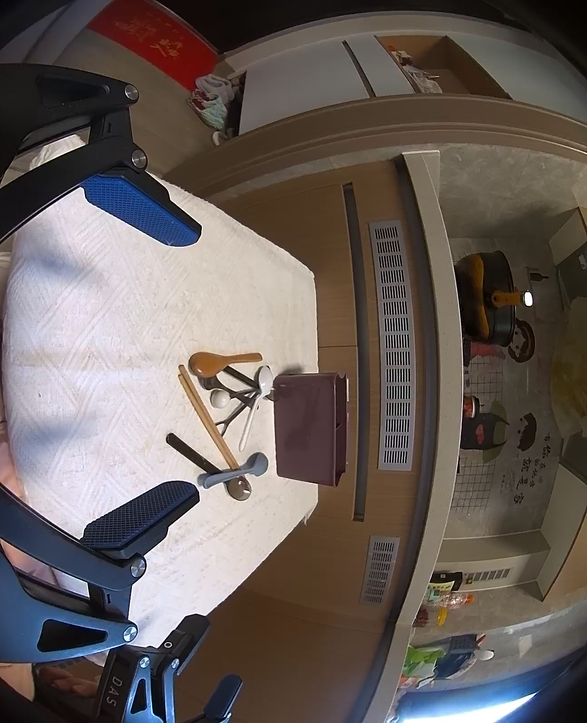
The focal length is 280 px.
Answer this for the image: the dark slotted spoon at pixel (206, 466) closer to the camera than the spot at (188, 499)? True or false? False
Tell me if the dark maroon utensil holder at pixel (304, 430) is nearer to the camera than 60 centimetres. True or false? True
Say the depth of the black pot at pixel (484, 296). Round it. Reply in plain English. Looking through the camera, the black pot at pixel (484, 296) is about 60 centimetres away.
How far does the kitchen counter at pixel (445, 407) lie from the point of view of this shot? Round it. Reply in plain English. The estimated depth of the kitchen counter at pixel (445, 407) from the camera is 51 centimetres.
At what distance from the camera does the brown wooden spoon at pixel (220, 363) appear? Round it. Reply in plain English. The distance from the camera to the brown wooden spoon at pixel (220, 363) is 32 centimetres.
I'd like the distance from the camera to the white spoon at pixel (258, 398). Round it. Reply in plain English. The white spoon at pixel (258, 398) appears at a camera distance of 40 centimetres.
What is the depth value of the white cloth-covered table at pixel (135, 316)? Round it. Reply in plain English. The range from the camera to the white cloth-covered table at pixel (135, 316) is 22 centimetres.
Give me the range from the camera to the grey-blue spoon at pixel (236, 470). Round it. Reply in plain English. The image puts the grey-blue spoon at pixel (236, 470) at a depth of 34 centimetres.
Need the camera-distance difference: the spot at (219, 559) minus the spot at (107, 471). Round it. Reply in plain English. Along the depth axis, the spot at (219, 559) lies beyond the spot at (107, 471) by 11 centimetres.
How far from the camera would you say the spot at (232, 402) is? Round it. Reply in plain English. The camera is separated from the spot at (232, 402) by 35 centimetres.
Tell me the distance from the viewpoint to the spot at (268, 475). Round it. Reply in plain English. The camera is separated from the spot at (268, 475) by 43 centimetres.
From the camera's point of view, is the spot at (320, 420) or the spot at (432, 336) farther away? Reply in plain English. Between the spot at (432, 336) and the spot at (320, 420), the one lying at greater depth is the spot at (432, 336).
